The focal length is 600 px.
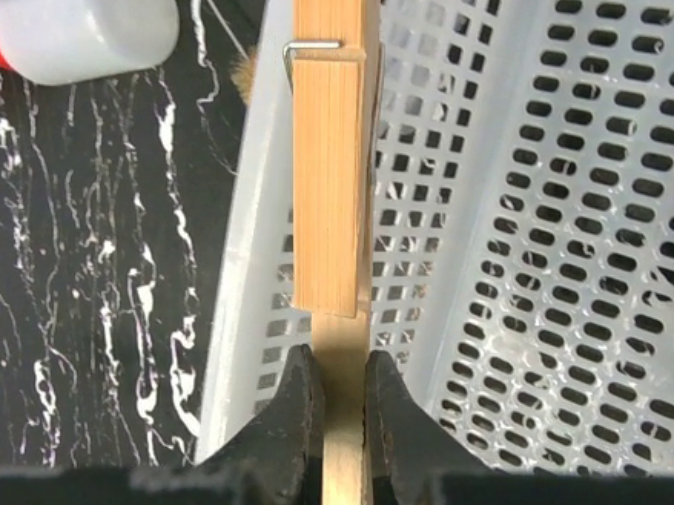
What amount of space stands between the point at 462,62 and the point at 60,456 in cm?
43.6

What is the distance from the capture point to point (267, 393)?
8.51 inches

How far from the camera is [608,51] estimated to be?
0.715 feet

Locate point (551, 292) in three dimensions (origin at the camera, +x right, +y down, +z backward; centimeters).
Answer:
(8.6, 1.6, -23.7)

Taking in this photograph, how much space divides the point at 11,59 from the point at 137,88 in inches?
2.85

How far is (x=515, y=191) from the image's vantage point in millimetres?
242

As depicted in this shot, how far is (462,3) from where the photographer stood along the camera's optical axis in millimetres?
213

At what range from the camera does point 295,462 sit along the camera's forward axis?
0.079m

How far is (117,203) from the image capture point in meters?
0.402

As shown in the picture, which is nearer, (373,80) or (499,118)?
(373,80)

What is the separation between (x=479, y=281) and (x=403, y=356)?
47 mm

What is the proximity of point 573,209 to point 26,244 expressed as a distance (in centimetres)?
41.1

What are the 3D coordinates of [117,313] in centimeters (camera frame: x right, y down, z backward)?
(-15.0, 4.2, -41.4)

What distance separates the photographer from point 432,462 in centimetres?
7.7

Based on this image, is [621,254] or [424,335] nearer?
[621,254]

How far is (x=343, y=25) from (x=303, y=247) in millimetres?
41

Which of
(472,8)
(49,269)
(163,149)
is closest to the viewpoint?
(472,8)

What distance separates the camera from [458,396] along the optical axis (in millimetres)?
264

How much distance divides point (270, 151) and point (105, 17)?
7.13 inches

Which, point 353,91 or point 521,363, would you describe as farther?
point 521,363

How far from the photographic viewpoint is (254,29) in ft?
1.055

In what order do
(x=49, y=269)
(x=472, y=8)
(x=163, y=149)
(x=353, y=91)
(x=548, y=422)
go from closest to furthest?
(x=353, y=91) < (x=472, y=8) < (x=548, y=422) < (x=163, y=149) < (x=49, y=269)

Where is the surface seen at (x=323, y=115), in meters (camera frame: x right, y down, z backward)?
(-0.002, -0.024, -0.107)
